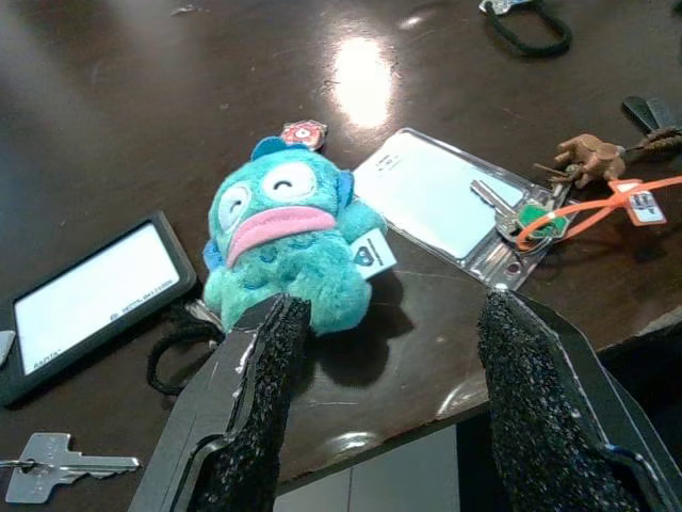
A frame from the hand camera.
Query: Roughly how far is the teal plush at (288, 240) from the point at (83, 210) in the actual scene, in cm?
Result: 17.7 centimeters
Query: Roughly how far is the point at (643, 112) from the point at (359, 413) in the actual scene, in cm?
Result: 21.4 centimeters
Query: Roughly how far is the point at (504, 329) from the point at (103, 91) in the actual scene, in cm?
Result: 37.2 centimeters
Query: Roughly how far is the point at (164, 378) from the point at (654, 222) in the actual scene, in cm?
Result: 22.7 centimeters
